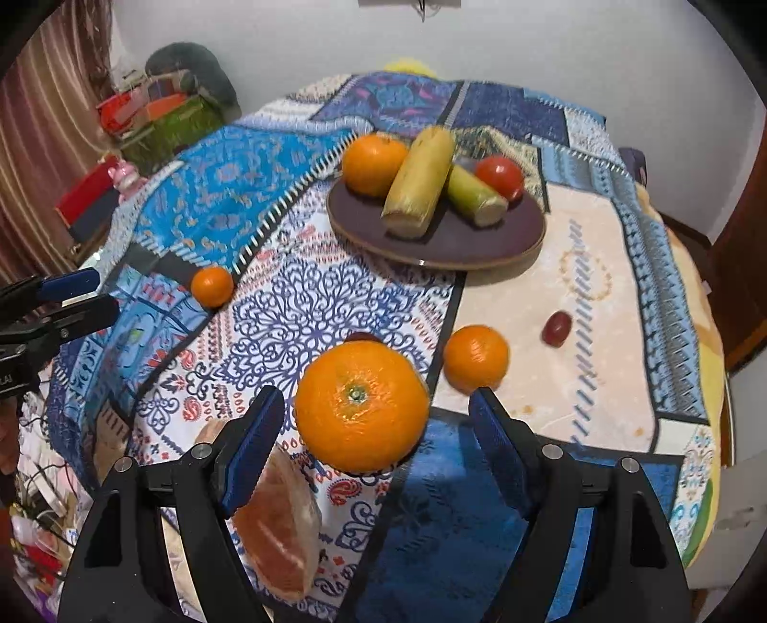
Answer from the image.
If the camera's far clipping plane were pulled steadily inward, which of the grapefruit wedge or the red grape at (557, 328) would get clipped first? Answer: The red grape.
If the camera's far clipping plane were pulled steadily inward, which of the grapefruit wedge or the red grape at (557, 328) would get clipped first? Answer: The red grape.
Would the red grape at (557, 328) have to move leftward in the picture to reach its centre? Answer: Yes.
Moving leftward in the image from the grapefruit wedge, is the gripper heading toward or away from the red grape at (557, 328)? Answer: Away from.
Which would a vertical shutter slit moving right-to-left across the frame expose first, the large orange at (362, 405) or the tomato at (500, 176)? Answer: The tomato.
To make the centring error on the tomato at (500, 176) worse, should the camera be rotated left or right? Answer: Left.
